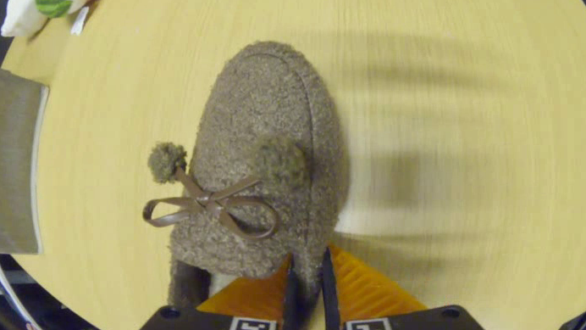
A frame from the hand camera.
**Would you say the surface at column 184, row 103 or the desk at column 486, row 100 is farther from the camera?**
The surface at column 184, row 103

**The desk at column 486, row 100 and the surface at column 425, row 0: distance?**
~105mm

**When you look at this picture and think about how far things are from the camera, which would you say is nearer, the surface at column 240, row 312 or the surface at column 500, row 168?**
The surface at column 240, row 312

